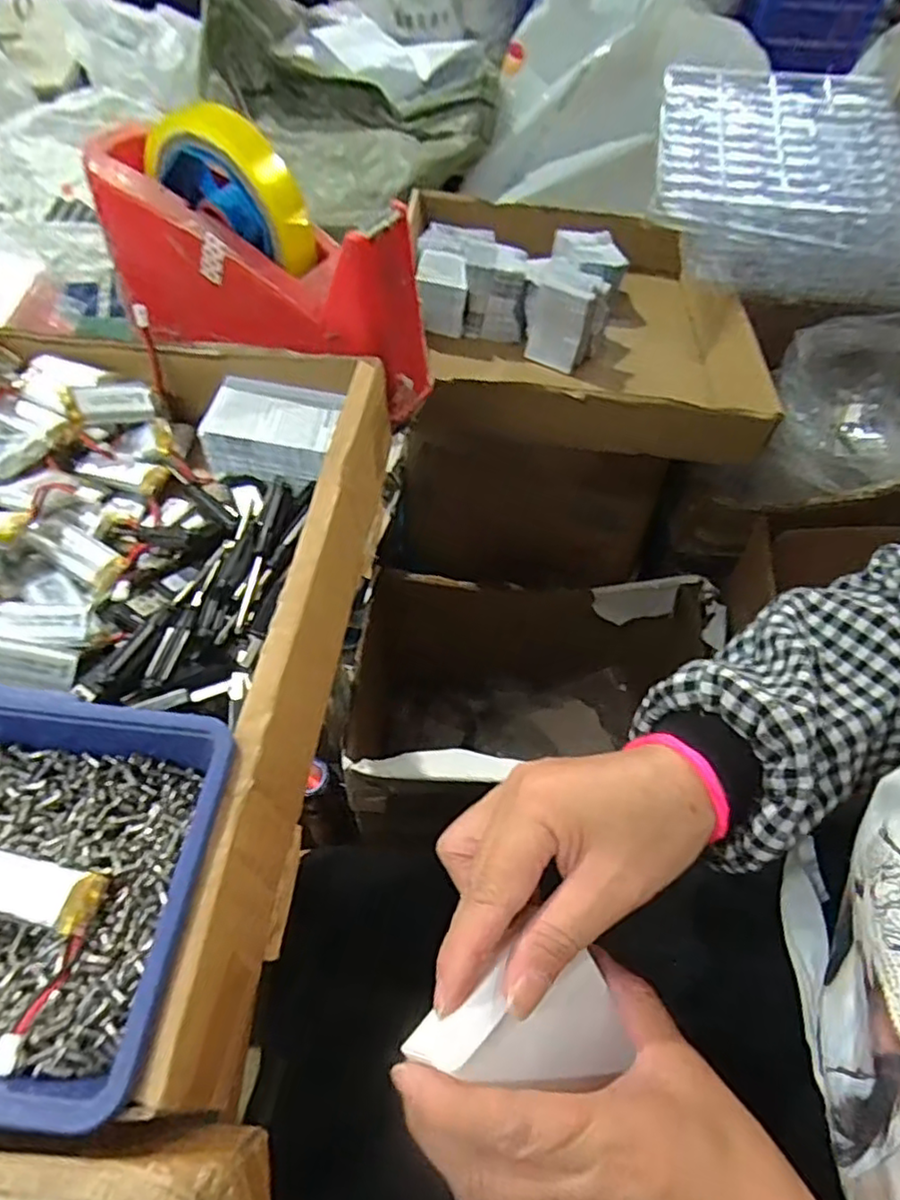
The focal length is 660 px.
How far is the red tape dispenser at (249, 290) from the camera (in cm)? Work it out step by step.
Edge pixels: (89, 141), (417, 410)
Real size ~ 23.3 cm
Apparent size = sqrt((417 - 89)**2 + (410 - 141)**2) = 424 px
Depth = focal length * real size / apparent size = 660 * 23.3 / 424 = 36.3 cm
